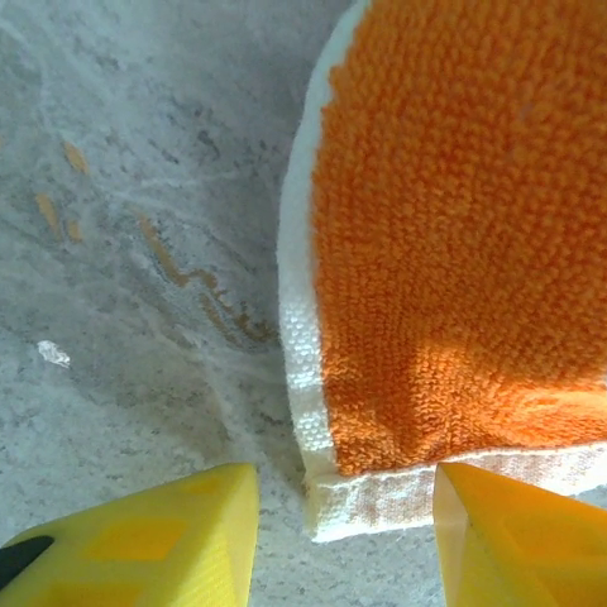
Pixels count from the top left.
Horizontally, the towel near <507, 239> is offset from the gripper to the right.
